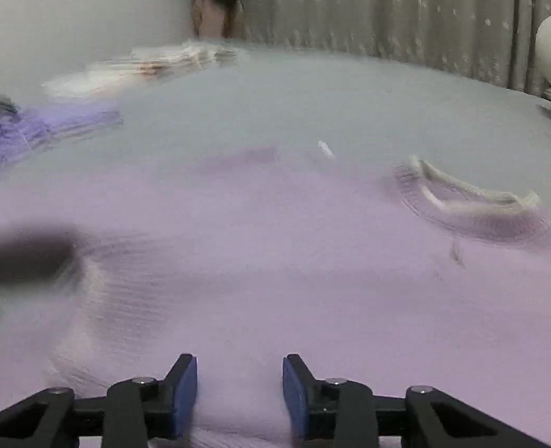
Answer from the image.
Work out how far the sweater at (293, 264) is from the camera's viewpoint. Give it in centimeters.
About 23.3cm from the camera.
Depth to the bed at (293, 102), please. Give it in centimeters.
It's roughly 66.4cm from the lens.
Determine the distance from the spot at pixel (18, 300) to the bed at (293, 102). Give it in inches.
Straight line: 21.8in.
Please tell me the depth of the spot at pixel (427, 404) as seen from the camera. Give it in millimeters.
Around 80mm.
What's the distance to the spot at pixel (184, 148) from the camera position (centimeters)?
Roughly 46.0cm.
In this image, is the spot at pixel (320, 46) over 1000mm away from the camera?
Yes.
